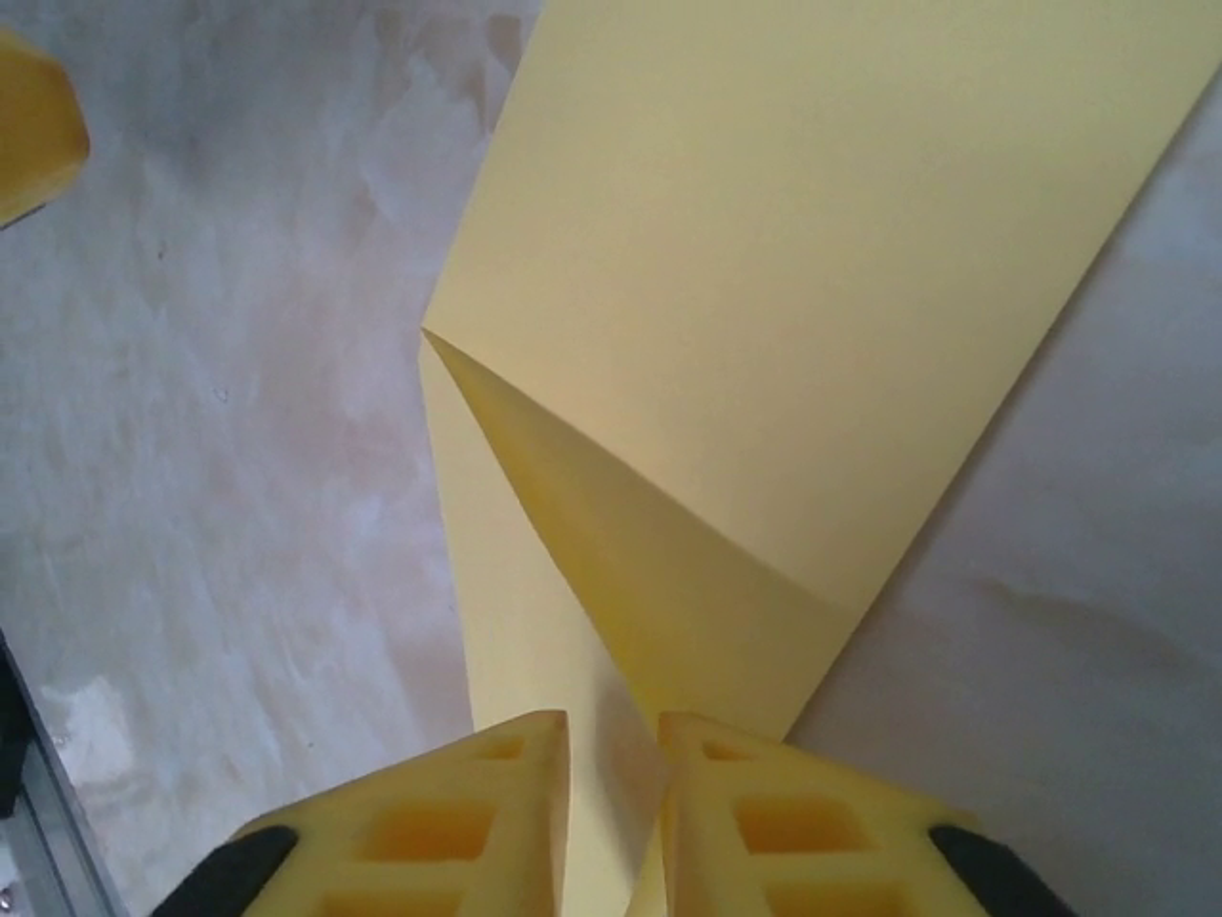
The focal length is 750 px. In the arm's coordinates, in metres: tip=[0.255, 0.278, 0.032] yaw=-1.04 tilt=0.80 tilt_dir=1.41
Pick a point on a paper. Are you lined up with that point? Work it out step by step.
Paper: pixel (821, 251)
Where the gripper would land if lowered straight down: (700, 712)
Gap right in the picture ≈ 0.019 m
Gap up in the picture ≈ 0.064 m
Picture right, in the arm's axes = (cos(yaw), sin(yaw)) = (cos(-1.04), sin(-1.04)) = (0.506, -0.862)
Picture up, in the arm's axes = (-sin(yaw), cos(yaw)) = (0.862, 0.506)
Move = gap right * picture right + gap up * picture up = 0.019 * (0.506, -0.862) + 0.064 * (0.862, 0.506) = (0.065, 0.016) m
Goal = tip + move = (0.255, 0.278) + (0.065, 0.016) = (0.320, 0.294) m
Distance to move = sqrt(0.065^2 + 0.016^2) = 0.067 m
Lined up (within 0.02 m)? 0.067 >= 0.02, so no
